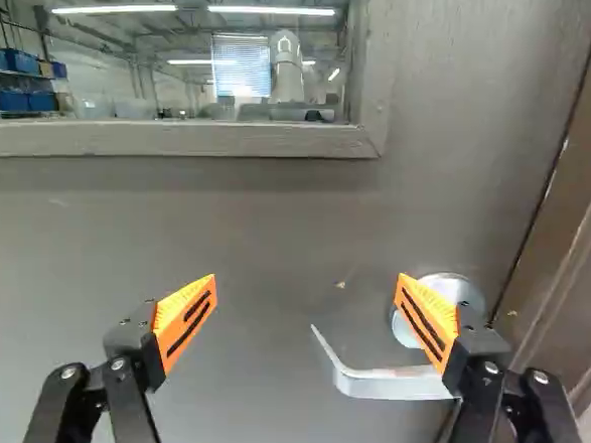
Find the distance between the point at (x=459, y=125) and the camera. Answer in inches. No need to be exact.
7 inches

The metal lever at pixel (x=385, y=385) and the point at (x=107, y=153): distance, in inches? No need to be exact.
10 inches

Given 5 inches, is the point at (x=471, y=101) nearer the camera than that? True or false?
False

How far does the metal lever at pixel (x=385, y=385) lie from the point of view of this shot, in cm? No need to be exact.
16 centimeters

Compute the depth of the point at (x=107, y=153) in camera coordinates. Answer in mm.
171 millimeters

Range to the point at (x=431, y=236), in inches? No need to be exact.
8 inches

